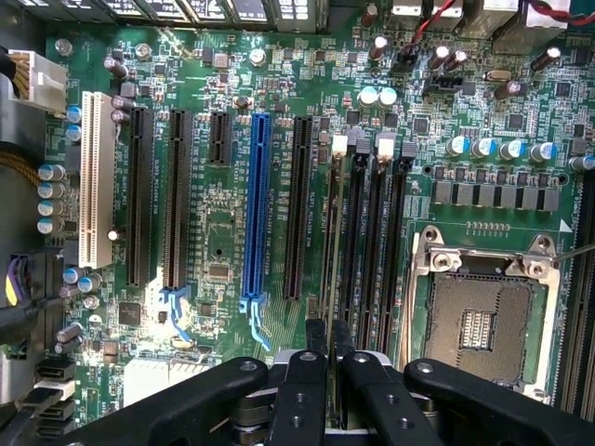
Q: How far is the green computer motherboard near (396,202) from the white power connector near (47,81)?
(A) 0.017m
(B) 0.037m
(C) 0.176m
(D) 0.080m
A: (C) 0.176m
